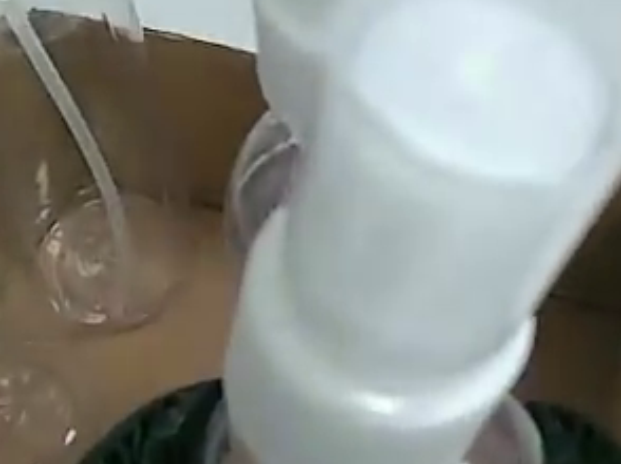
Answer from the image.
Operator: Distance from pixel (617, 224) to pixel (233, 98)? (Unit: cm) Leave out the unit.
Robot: 9.9
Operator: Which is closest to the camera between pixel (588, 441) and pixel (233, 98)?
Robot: pixel (588, 441)
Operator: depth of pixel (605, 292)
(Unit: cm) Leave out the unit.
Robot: 23.7
